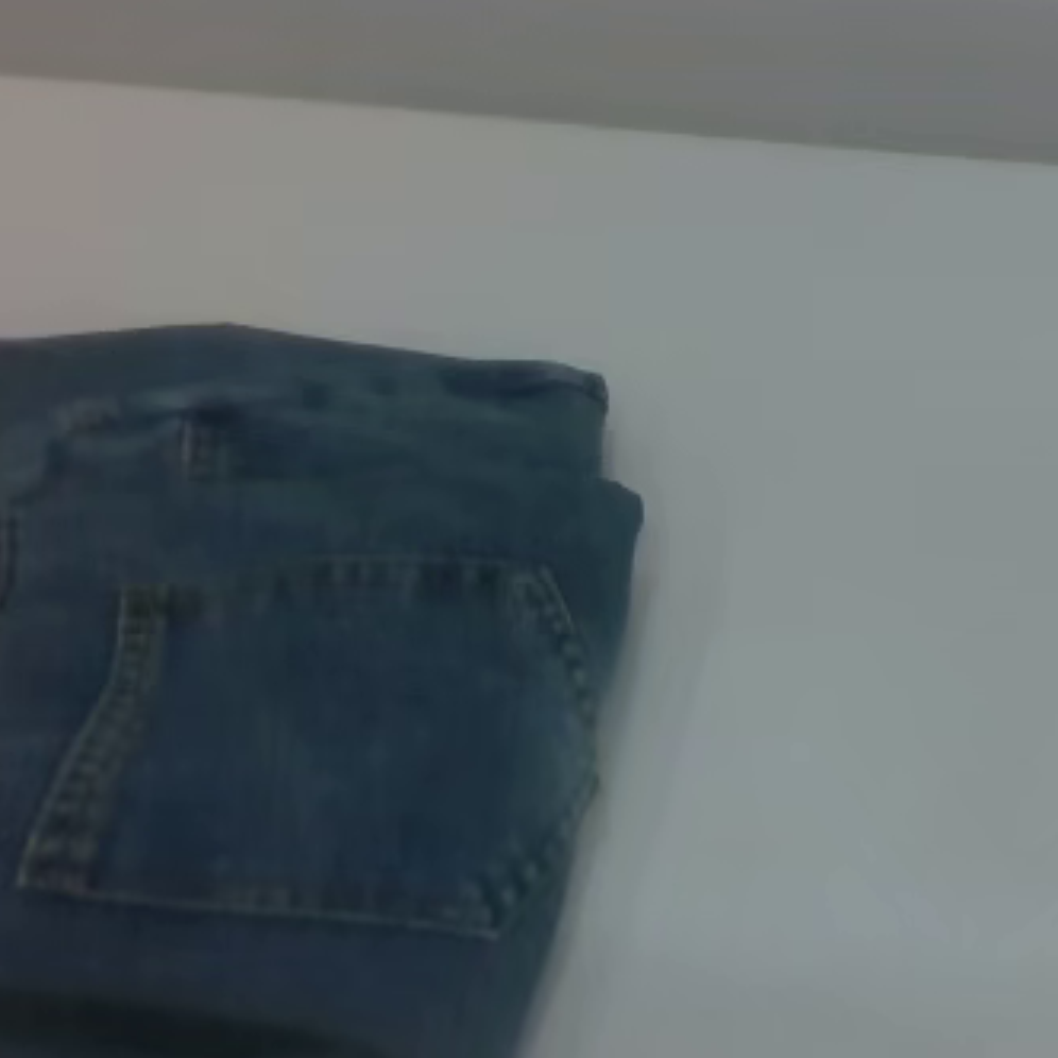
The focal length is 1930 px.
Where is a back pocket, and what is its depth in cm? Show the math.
Position in the image: (342, 740)
Opposite edges: (91, 714), (589, 757)
Apparent size = sqrt((589 - 91)^2 + (757 - 714)^2) = 500 px
Actual size ≈ 12.7 cm
Depth = focal length * actual size / apparent size = 1930 * 12.7 / 500 = 49.0 cm
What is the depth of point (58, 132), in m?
0.754
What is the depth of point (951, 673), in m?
0.580
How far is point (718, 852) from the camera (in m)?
0.537
